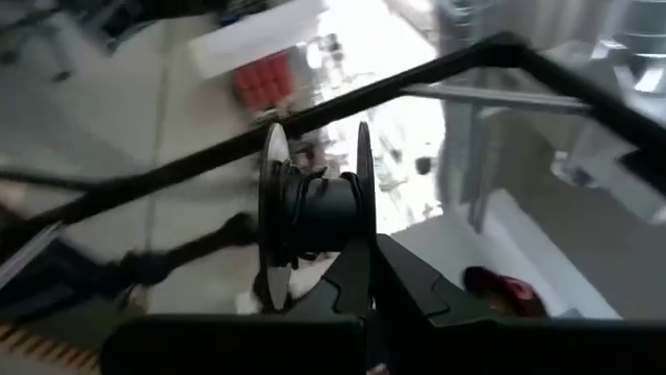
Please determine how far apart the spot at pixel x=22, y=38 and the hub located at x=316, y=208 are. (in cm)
289.4 centimetres
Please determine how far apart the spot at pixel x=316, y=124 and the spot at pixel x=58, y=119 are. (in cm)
230.4 centimetres
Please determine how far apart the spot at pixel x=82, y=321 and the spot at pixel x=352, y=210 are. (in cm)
91.6 centimetres
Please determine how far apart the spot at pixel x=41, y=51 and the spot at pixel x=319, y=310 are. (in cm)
298.9 centimetres
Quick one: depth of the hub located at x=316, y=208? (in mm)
118 millimetres
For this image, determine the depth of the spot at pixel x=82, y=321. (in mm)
761 millimetres
